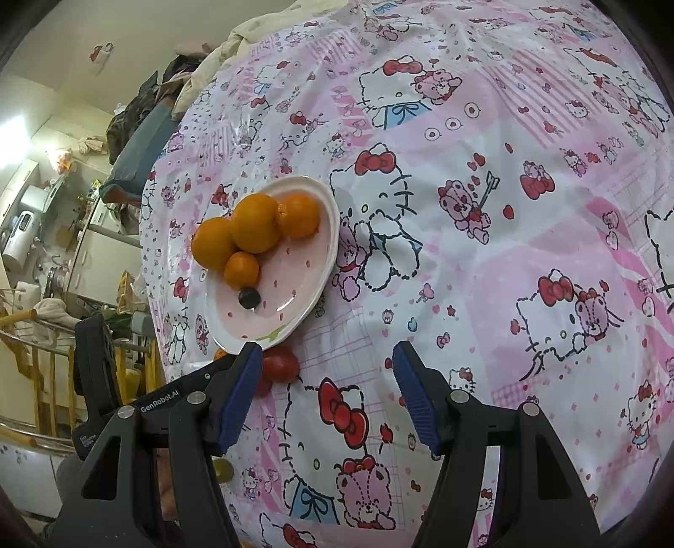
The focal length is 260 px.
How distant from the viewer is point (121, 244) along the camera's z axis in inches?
79.62

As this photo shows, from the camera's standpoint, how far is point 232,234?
0.260 metres

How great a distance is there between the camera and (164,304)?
38.2 cm

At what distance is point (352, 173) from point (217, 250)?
16.2cm

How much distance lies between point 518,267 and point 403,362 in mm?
104

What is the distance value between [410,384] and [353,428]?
0.325 feet

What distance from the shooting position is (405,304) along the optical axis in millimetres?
163

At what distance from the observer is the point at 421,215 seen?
0.183 m

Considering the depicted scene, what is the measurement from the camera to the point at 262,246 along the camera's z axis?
26.3 centimetres

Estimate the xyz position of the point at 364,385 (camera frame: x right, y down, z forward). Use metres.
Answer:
(0.026, 0.073, 0.171)

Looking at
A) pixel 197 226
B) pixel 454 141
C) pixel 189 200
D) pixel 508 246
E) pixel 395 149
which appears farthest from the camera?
pixel 189 200

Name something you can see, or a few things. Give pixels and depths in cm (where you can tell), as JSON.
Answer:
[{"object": "wooden rail", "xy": [38, 367]}, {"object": "tomato", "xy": [281, 365], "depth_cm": 20.4}]

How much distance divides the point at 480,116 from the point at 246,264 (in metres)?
0.264

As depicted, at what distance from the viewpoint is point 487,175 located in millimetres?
154

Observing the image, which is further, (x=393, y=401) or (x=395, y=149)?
(x=395, y=149)

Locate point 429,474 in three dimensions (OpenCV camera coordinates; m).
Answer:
(0.059, 0.111, 0.111)

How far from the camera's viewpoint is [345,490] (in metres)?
0.145

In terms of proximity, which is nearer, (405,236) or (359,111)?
(405,236)
